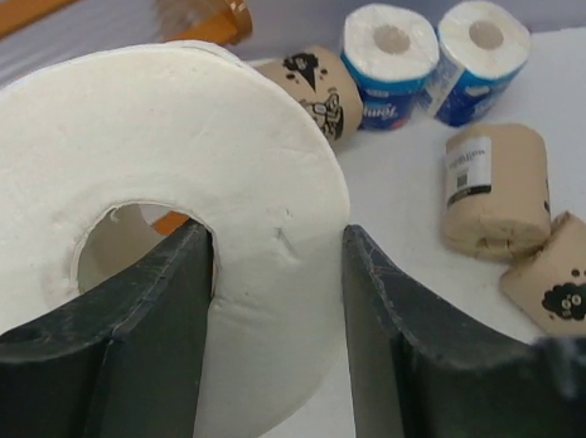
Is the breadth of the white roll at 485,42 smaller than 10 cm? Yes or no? Yes.
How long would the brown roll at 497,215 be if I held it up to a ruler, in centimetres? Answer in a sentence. The maximum extent of the brown roll at 497,215 is roughly 14.1 cm.
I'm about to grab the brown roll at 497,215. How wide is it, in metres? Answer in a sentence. Side to side, the width of the brown roll at 497,215 is about 0.098 m.
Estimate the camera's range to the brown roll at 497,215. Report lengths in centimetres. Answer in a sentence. The distance between the lens and the brown roll at 497,215 is 51.7 cm.
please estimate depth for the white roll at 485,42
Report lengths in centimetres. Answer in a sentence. The distance from the camera to the white roll at 485,42 is 60.3 cm.
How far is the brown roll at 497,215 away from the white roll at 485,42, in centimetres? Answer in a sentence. The distance from the brown roll at 497,215 to the white roll at 485,42 is 20.6 cm.
